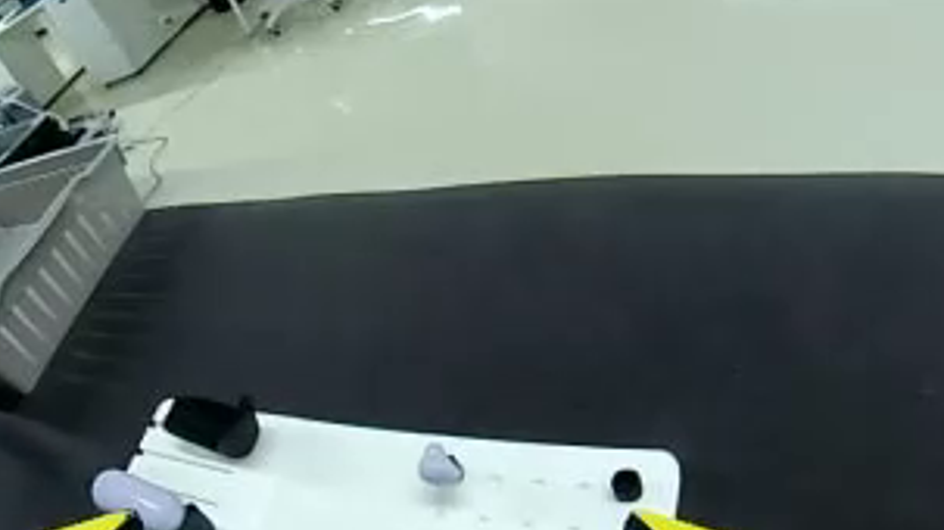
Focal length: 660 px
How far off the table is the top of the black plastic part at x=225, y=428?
1.4 inches.

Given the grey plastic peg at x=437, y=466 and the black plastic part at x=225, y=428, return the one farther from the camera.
The black plastic part.

